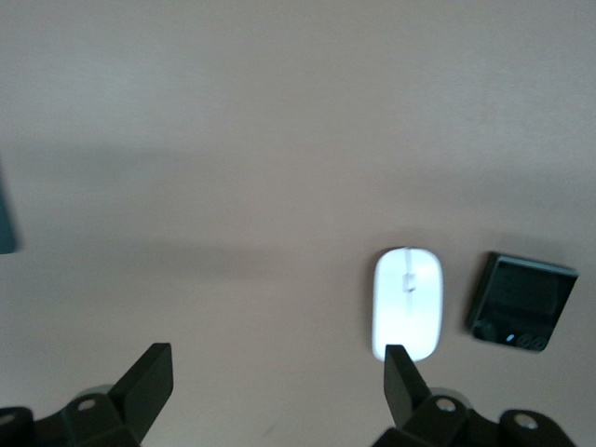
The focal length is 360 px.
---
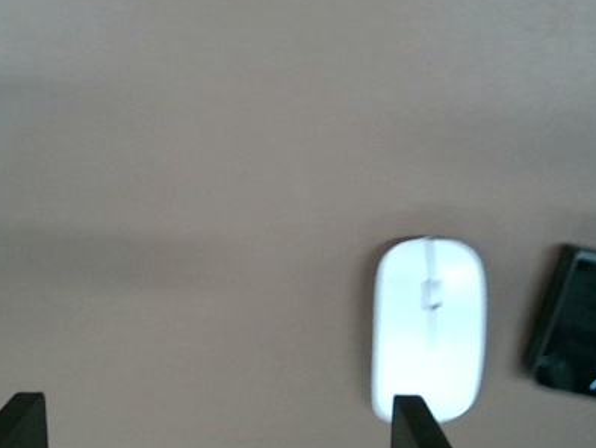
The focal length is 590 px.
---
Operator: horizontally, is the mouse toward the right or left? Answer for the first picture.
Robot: right
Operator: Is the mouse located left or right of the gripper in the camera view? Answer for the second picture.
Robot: right
